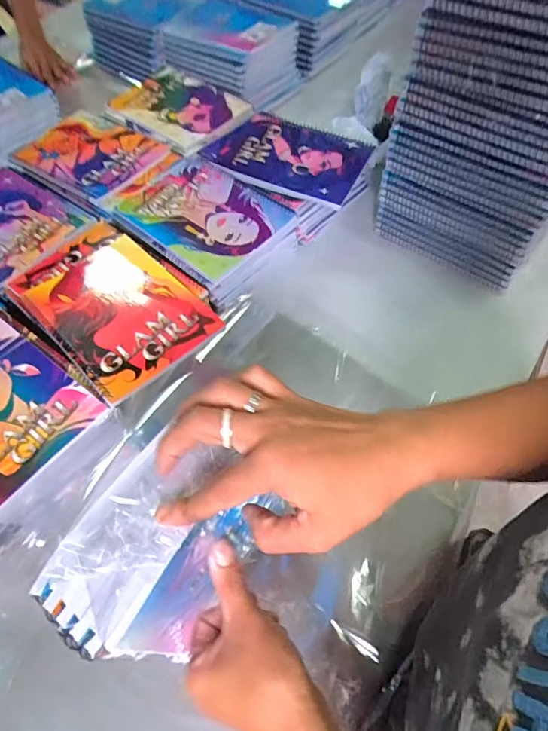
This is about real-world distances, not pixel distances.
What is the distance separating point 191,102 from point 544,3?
54.3 centimetres

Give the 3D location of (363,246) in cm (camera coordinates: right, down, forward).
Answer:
(13.0, -17.2, 65.3)

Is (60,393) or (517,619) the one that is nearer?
(517,619)

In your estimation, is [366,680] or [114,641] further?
[366,680]

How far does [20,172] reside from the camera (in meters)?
0.66

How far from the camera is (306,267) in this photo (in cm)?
61.4

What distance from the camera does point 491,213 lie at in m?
0.52

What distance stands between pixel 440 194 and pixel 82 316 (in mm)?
445

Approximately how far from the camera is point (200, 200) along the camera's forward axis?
1.988 ft

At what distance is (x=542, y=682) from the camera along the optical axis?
0.606 ft

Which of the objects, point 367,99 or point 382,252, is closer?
point 382,252

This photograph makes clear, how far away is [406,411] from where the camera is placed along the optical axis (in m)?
0.27

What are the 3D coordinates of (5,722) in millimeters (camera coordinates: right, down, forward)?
(-217, 288, 367)

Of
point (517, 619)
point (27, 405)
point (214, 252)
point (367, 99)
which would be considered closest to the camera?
point (517, 619)

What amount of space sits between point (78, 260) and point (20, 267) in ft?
0.23

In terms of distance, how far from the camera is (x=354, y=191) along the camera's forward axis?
2.273ft

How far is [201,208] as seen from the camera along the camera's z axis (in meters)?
0.60

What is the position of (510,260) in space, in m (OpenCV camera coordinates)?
(0.286, -0.127, 0.547)

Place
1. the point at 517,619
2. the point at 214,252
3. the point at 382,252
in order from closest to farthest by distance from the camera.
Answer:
the point at 517,619 < the point at 214,252 < the point at 382,252

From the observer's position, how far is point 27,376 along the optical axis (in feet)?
1.53

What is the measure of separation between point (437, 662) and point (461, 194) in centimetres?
47.0

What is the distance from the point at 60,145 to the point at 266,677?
730 millimetres

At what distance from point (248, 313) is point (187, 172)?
229mm
